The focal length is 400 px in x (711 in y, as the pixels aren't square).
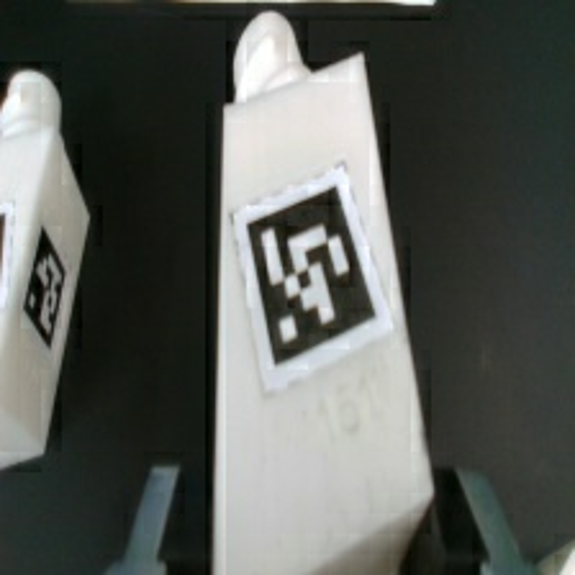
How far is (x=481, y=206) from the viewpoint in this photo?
0.633 ft

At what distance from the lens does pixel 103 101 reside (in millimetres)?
203

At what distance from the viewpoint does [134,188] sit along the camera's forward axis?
0.617ft

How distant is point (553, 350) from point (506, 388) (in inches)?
0.98

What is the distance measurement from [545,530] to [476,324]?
5.0 centimetres

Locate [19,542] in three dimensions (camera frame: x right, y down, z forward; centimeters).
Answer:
(-9.7, 5.2, 14.4)

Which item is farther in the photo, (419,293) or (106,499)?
(419,293)

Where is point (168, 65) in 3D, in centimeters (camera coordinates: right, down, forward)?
(-6.4, -6.3, 21.1)

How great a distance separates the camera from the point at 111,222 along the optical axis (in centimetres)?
18.3

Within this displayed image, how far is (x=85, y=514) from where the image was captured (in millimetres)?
147

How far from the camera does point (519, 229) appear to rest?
7.47 inches

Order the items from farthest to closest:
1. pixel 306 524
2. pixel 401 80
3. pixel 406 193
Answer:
pixel 401 80, pixel 406 193, pixel 306 524

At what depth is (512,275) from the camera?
0.598 feet

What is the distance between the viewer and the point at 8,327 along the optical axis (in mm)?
132

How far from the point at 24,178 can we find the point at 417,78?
0.181m

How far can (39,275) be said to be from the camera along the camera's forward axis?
0.147 metres

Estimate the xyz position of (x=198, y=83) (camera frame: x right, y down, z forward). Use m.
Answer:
(-0.048, -0.058, 0.208)

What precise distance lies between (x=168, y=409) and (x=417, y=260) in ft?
0.370

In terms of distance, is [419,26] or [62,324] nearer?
[62,324]

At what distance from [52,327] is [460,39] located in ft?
0.707

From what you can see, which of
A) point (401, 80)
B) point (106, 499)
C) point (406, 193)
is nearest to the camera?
point (106, 499)

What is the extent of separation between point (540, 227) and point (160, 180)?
0.586 feet

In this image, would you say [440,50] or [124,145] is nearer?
[124,145]
